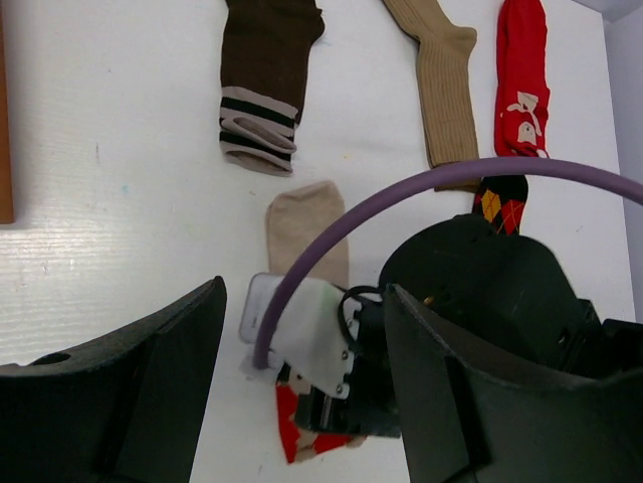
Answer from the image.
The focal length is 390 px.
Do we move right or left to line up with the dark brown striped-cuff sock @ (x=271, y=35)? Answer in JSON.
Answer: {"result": "left"}
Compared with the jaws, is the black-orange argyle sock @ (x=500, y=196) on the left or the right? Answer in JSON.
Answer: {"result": "right"}
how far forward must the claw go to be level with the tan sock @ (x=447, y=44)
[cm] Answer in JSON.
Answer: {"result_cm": 40.0}
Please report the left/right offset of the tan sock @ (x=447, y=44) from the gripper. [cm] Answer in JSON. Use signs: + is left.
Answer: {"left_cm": -15.3}
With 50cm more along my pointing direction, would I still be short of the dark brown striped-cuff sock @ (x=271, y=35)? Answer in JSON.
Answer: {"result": false}
